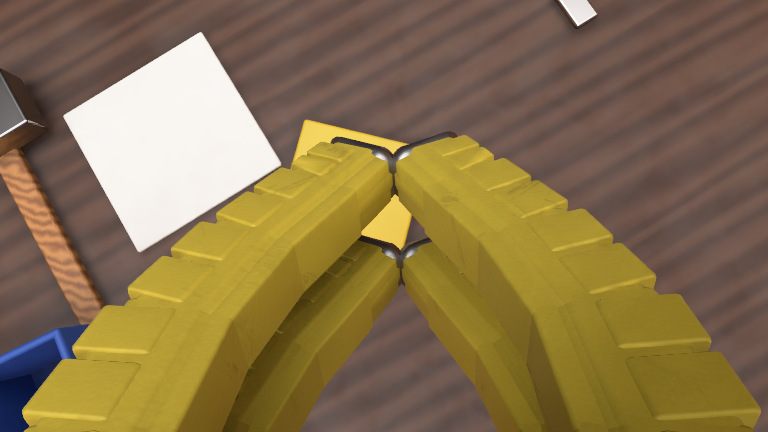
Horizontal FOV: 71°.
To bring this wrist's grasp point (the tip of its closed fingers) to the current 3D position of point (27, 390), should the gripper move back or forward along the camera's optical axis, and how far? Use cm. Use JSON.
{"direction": "forward", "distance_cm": 15.7}

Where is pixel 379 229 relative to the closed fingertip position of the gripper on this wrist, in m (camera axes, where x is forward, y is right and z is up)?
(0.163, -0.006, -0.008)

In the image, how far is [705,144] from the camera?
31.5cm

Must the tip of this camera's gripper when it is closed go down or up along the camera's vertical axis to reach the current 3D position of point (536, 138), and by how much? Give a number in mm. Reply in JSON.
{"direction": "up", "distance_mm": 45}

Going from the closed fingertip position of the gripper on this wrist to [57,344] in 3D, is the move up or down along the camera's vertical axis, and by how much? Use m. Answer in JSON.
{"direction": "down", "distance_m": 0.059}

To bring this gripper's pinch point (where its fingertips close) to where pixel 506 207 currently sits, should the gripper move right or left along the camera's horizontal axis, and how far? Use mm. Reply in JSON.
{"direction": "right", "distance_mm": 20}

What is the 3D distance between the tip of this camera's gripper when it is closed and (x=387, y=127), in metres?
0.186

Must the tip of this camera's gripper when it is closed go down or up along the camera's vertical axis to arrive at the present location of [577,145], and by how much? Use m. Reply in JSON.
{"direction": "up", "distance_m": 0.041}

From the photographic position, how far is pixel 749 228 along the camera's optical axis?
30.8 cm

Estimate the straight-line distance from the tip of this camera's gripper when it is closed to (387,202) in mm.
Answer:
14

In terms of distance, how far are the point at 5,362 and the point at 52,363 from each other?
70 mm

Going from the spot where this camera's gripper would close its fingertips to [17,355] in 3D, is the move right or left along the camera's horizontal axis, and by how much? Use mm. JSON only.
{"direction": "left", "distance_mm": 171}

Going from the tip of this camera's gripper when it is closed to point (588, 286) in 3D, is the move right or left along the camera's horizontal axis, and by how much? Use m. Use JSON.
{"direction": "right", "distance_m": 0.028}

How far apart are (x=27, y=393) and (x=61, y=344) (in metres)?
0.088

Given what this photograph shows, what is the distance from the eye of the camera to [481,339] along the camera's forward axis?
0.391ft

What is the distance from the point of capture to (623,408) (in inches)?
2.65

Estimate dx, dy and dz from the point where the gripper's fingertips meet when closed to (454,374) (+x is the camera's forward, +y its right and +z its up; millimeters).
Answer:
(159, 36, -90)

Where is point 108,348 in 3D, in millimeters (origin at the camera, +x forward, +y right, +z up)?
(82, -42, -20)

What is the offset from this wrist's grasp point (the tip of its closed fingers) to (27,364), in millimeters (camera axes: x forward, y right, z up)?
(132, -187, -77)

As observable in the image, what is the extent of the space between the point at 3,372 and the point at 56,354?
0.026 metres
